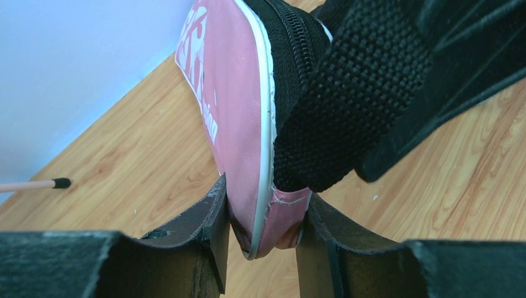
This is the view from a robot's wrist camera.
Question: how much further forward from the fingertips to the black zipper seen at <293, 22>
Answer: ~0.7 centimetres

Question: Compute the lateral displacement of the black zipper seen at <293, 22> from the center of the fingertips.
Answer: Right 1.0 centimetres

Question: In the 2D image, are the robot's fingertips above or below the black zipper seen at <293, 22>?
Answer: Below

